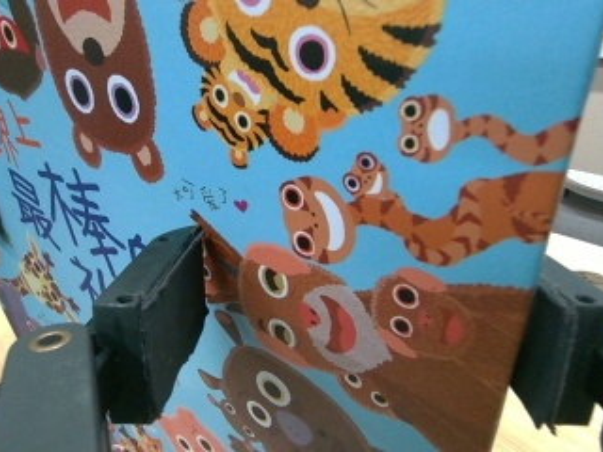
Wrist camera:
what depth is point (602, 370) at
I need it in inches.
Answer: 2.6
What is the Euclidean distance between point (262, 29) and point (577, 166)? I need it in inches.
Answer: 62.4
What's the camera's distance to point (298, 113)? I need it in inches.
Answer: 2.8
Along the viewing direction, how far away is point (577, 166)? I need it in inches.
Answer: 53.1
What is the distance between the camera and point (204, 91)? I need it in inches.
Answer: 3.2
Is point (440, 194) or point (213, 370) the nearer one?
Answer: point (440, 194)
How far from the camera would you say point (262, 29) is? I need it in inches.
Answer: 2.7
